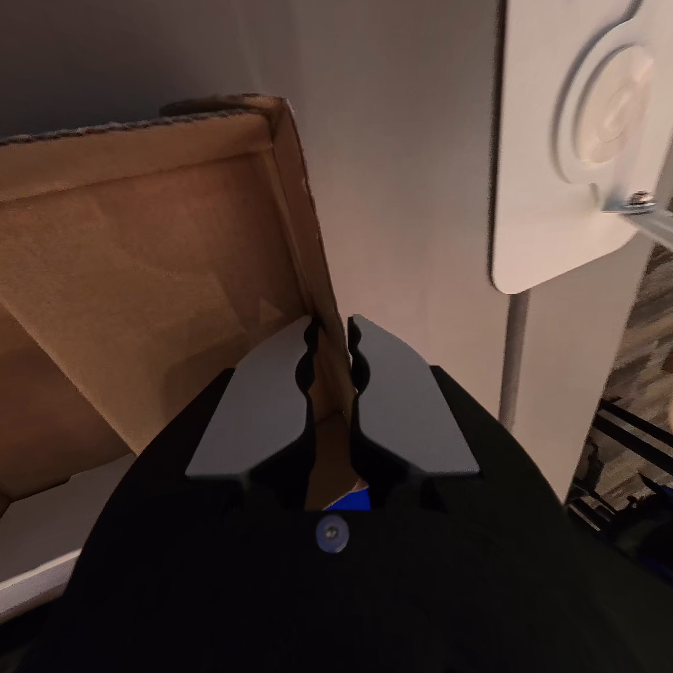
In camera coordinates, the spot at pixel column 518, row 475 has a depth of 6 centimeters.
The spot at pixel column 549, row 169 sits 20 centimeters from the camera.
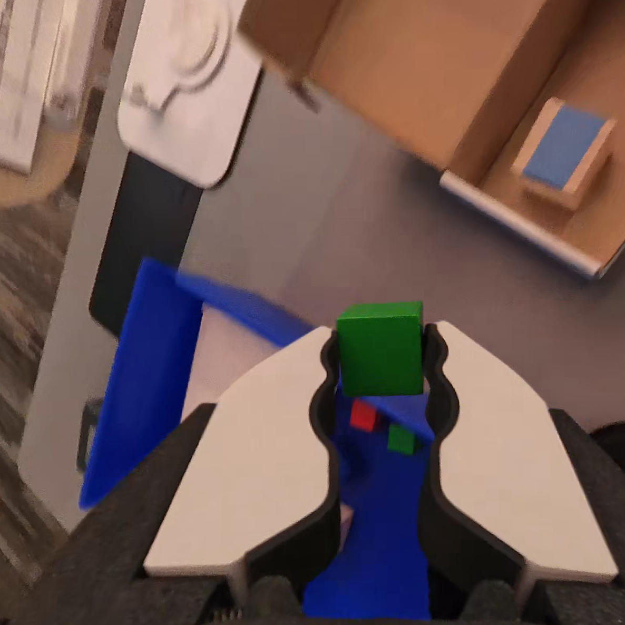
In camera coordinates, the spot at pixel column 543, row 314 has a depth of 26 centimeters.
The spot at pixel column 352, row 457 sits 33 centimeters from the camera.
